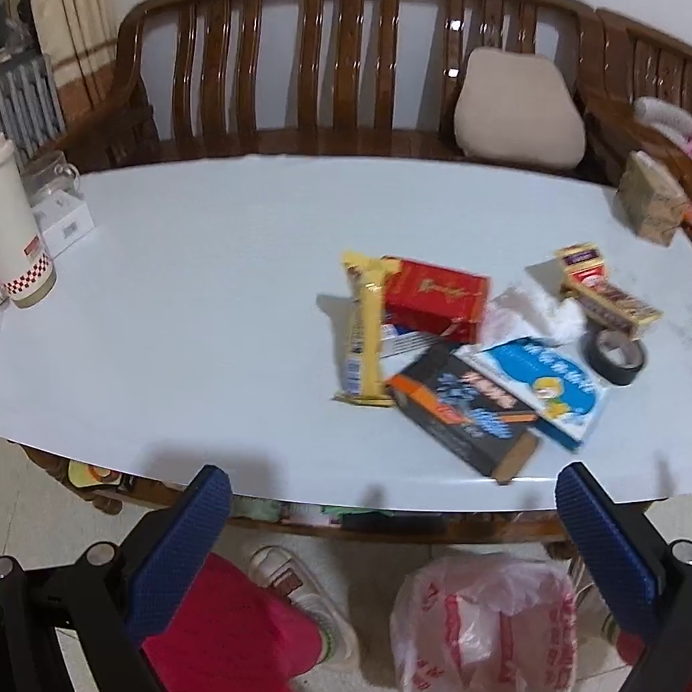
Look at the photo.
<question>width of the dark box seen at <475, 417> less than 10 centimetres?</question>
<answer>Yes.</answer>
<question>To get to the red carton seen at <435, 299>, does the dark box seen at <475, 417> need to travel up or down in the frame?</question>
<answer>Up.</answer>
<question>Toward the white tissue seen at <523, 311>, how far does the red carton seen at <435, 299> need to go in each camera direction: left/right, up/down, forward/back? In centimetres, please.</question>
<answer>6.6 centimetres right, 0.8 centimetres down, 0.0 centimetres forward.</answer>
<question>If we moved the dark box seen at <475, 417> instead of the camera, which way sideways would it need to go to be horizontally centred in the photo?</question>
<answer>Left.</answer>
